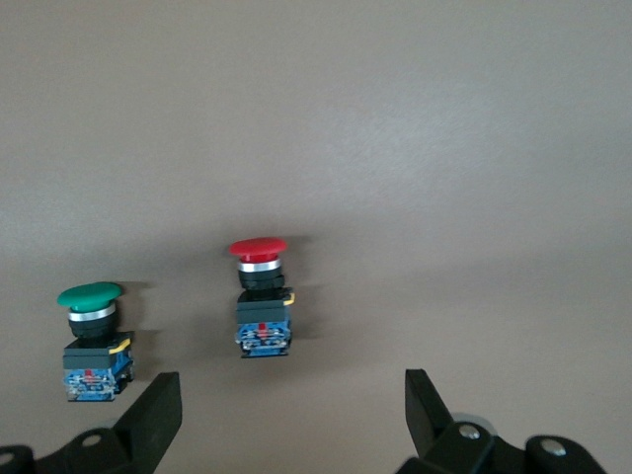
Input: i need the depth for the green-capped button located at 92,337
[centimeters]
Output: 26.1
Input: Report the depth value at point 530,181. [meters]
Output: 0.268
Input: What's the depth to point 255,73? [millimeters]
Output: 263
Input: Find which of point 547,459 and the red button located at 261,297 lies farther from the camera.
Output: red button located at 261,297
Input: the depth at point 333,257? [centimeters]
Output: 27.7
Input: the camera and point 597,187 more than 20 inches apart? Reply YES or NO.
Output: NO
